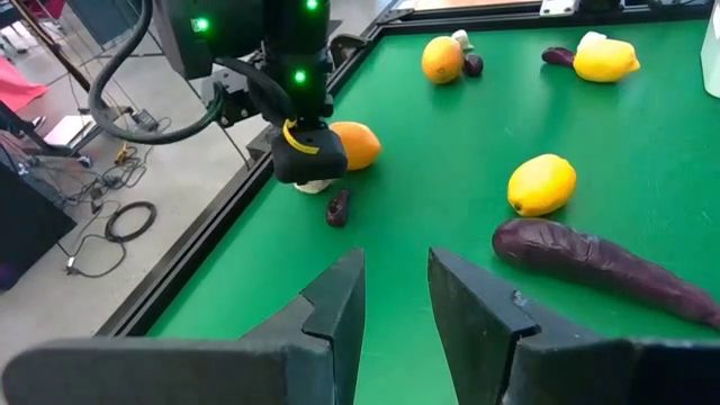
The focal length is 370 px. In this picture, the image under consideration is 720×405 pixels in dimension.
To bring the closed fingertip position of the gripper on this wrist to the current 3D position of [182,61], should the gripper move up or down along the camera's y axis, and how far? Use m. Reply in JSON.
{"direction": "up", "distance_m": 0.116}

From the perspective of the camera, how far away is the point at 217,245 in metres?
0.422

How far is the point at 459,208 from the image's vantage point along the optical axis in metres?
0.376

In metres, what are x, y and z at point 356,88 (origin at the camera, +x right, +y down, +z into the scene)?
(-0.012, -0.194, 0.599)

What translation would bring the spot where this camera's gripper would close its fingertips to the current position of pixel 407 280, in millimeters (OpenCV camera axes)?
(31, 49, 223)

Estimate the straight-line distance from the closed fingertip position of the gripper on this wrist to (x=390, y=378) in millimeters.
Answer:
202

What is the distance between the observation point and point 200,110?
267.4 cm

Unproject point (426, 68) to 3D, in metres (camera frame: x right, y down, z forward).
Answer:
(0.092, -0.199, 0.525)

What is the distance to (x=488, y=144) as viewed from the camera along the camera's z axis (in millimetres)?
430

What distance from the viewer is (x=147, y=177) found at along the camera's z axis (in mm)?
2216

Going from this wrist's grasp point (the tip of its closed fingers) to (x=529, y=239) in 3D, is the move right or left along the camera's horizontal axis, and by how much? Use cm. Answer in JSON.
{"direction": "right", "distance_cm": 12.3}

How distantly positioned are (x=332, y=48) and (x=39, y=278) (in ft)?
6.632

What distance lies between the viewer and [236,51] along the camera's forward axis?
0.264m

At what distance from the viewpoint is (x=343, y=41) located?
67.3cm

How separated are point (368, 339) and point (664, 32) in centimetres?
57.9

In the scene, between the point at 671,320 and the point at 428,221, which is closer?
the point at 671,320

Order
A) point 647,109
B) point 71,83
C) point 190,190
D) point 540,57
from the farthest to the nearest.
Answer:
point 71,83 > point 190,190 > point 540,57 > point 647,109

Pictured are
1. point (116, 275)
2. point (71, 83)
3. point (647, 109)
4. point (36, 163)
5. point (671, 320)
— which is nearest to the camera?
point (671, 320)

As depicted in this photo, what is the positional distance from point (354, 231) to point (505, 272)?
0.155m

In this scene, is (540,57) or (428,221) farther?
(540,57)

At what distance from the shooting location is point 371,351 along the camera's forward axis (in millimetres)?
295

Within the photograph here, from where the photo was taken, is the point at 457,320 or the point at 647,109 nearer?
the point at 457,320

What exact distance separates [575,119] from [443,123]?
0.153 metres

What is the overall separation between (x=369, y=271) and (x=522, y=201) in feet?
0.504

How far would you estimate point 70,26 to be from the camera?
3.825m

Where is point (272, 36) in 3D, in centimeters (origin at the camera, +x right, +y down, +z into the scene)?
(-7.1, -13.3, 28.5)

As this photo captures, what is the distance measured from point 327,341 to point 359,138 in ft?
1.222
